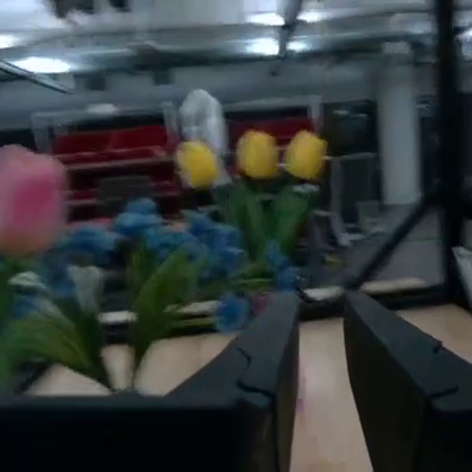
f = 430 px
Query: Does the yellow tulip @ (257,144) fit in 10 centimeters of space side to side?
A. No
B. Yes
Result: B
